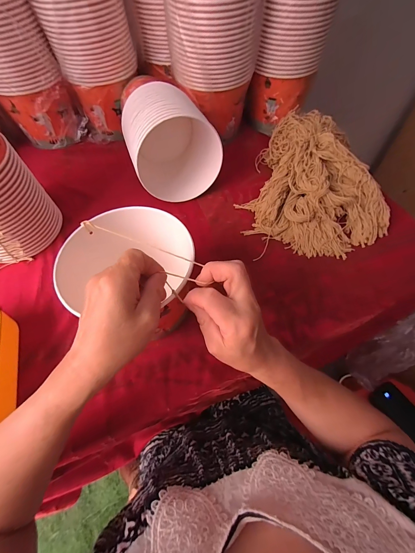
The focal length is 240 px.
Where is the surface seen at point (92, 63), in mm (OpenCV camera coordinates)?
(-235, -437, 500)

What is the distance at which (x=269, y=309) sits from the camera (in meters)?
0.401

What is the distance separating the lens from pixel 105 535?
0.246 meters

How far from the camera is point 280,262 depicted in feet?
1.443

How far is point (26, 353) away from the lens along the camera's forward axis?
0.374 m

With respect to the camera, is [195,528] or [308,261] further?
[308,261]

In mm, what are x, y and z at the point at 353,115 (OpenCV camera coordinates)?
(914, -1009, 1526)

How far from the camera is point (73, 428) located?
314 mm

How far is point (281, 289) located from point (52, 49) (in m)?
0.664

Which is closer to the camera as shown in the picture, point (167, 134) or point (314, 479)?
point (314, 479)

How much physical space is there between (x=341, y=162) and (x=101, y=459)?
746 mm

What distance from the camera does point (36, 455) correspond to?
0.684ft

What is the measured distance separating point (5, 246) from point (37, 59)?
386 mm

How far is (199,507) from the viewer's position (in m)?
0.231

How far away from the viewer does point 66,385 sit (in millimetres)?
200

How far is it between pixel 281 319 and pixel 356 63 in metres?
1.836

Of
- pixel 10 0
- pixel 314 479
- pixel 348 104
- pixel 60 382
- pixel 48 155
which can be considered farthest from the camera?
pixel 348 104

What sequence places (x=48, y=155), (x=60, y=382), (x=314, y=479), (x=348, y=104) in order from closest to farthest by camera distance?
(x=60, y=382) < (x=314, y=479) < (x=48, y=155) < (x=348, y=104)

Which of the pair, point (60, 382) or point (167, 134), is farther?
point (167, 134)

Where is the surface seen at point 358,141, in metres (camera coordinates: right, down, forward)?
(0.958, -0.856, 1.544)

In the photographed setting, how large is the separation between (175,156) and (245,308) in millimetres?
458

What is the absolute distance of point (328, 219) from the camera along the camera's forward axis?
45.6cm

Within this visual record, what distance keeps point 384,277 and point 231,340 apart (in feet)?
1.158
